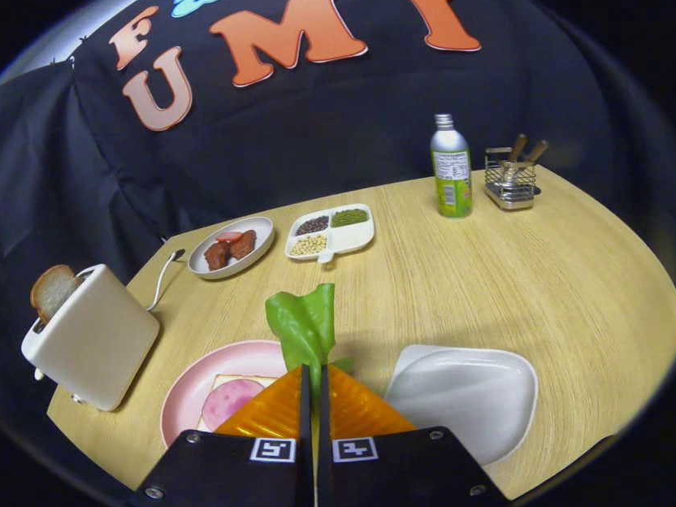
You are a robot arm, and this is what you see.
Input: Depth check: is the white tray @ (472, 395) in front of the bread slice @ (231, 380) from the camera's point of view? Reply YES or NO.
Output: YES
